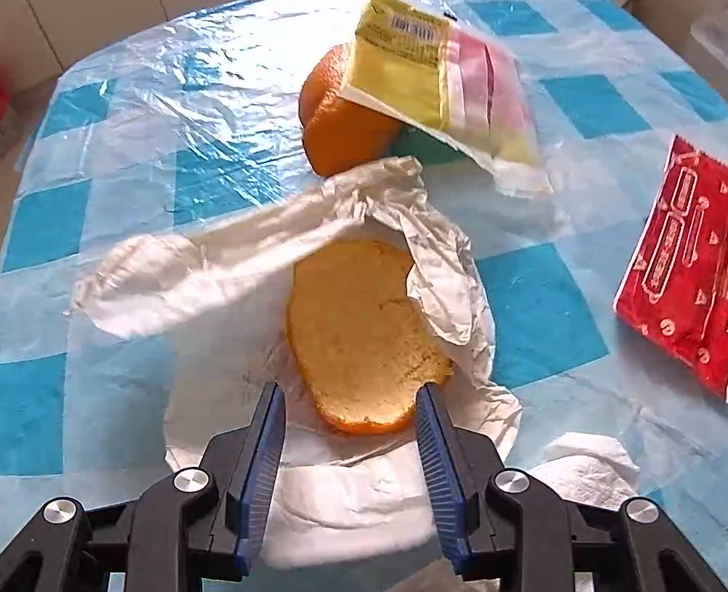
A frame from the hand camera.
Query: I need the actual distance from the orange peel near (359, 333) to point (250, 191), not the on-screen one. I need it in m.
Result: roughly 0.101m
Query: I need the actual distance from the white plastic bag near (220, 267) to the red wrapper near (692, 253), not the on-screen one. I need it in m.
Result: roughly 0.208m
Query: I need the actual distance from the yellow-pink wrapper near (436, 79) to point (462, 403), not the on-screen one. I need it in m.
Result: roughly 0.158m
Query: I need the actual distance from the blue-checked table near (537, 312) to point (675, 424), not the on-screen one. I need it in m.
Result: roughly 0.074m
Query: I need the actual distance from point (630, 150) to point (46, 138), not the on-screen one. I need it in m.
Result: roughly 0.373m
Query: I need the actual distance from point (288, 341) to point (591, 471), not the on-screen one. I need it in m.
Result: roughly 0.117m
